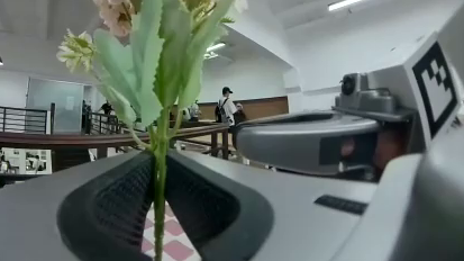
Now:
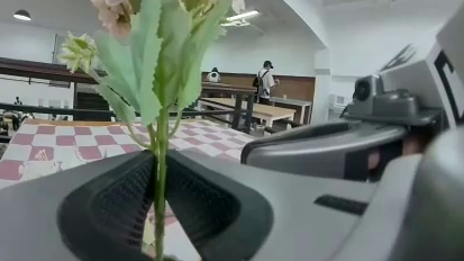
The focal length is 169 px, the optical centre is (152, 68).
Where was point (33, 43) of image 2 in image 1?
[6, 85]
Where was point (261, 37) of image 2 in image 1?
[230, 65]
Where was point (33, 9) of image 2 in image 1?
[5, 54]
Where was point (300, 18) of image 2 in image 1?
[263, 48]
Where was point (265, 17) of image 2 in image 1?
[232, 47]
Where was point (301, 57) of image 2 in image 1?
[271, 79]
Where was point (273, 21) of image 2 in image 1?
[240, 50]
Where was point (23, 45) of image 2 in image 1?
out of view
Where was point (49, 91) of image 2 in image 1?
hidden
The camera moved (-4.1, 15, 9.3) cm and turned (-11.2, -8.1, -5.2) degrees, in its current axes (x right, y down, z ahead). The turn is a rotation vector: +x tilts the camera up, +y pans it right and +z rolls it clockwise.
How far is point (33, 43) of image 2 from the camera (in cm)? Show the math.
Same point in image 1: (6, 85)
Lens distortion: too large to triangulate
Estimated depth ≈ 503.1 cm
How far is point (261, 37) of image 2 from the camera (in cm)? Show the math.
Same point in image 1: (230, 65)
Lens distortion: too large to triangulate
Estimated depth ≈ 470.6 cm
